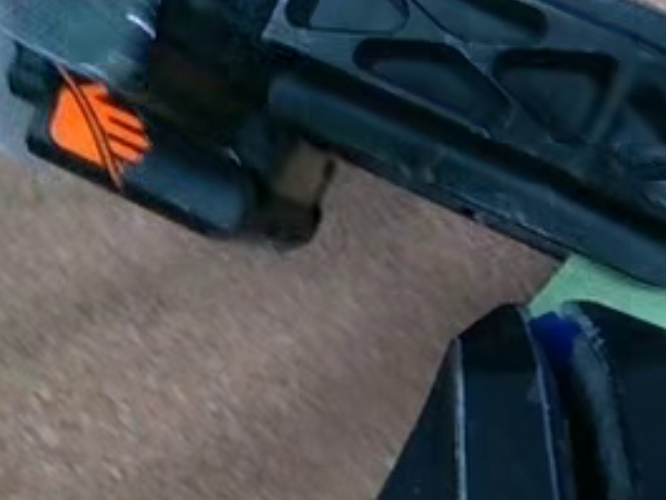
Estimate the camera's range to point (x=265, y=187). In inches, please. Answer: 5
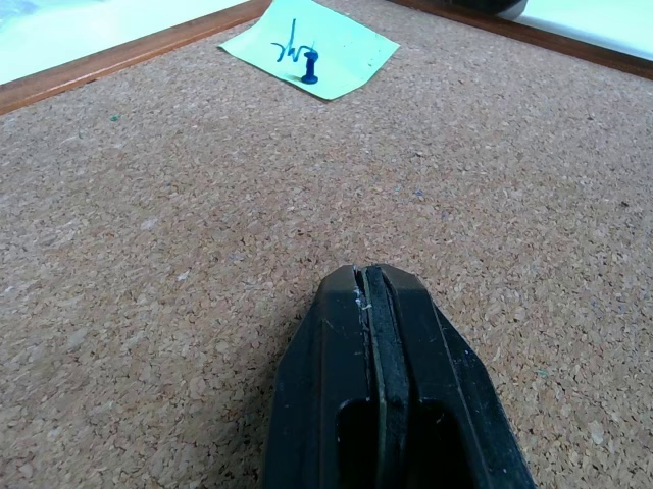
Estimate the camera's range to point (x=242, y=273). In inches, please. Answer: 4
